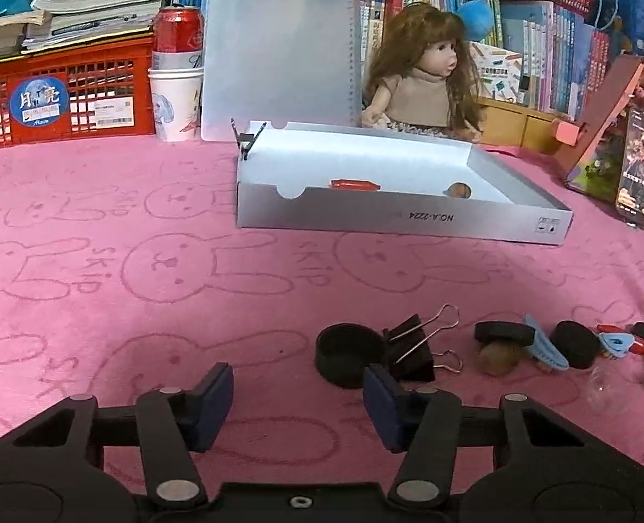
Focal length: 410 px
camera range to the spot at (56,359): 6 inches
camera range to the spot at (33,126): 19 inches
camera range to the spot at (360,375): 7 inches
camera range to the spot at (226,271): 10 inches
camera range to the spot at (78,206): 12 inches
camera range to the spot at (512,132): 26 inches
